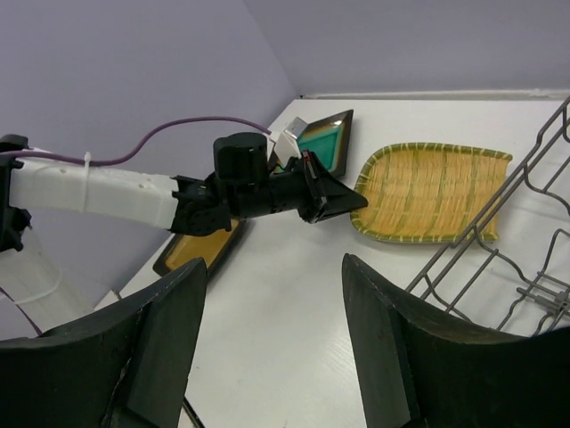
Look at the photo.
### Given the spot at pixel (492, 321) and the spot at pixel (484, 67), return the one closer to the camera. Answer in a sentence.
The spot at pixel (492, 321) sits closer.

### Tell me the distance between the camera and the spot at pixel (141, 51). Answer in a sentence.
Its depth is about 76.6 centimeters.

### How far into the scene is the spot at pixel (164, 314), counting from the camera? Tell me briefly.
9.6 centimeters, roughly.

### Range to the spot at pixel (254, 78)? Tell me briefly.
About 94.8 centimeters.

